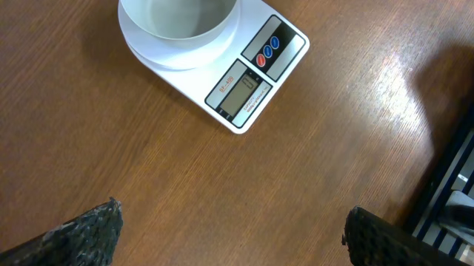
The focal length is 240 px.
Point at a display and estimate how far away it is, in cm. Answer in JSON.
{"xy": [247, 84], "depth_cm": 29.2}
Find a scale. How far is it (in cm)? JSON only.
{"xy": [229, 73], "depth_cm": 29.0}
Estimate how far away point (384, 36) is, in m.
0.322
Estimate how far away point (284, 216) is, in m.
0.294
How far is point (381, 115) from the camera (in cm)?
31.0
